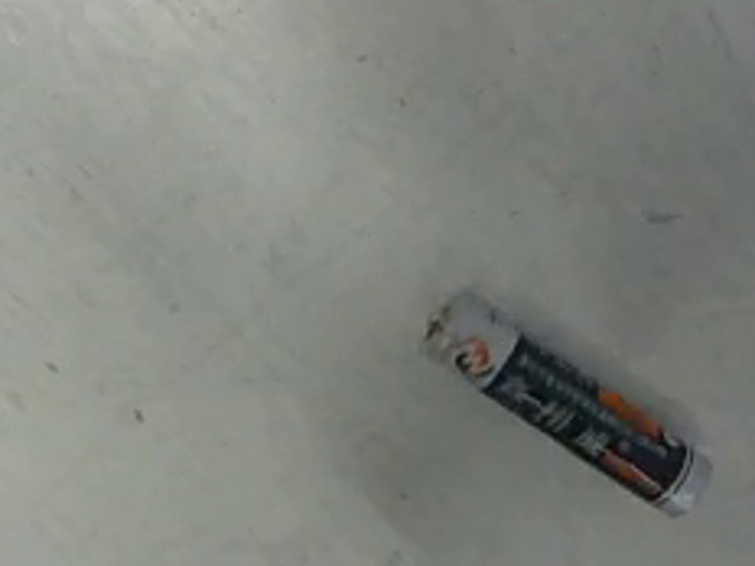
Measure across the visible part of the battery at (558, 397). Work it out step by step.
True span ~ 4.4 cm
Edge pixels: (438, 316), (699, 493)
Span in the image = sqrt((699 - 438)**2 + (493 - 316)**2) = 315 px
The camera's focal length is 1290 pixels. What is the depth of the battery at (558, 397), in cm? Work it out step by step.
Distance from the camera = focal length * true span / span in the image = 1290 * 4.4 / 315 = 18.0 cm
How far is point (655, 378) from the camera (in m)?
0.17
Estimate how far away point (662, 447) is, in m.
0.17
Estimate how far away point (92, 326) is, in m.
0.17
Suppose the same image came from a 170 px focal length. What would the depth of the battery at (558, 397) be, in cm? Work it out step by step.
Distance from the camera = focal length * true span / span in the image = 170 * 4.4 / 315 = 2.4 cm
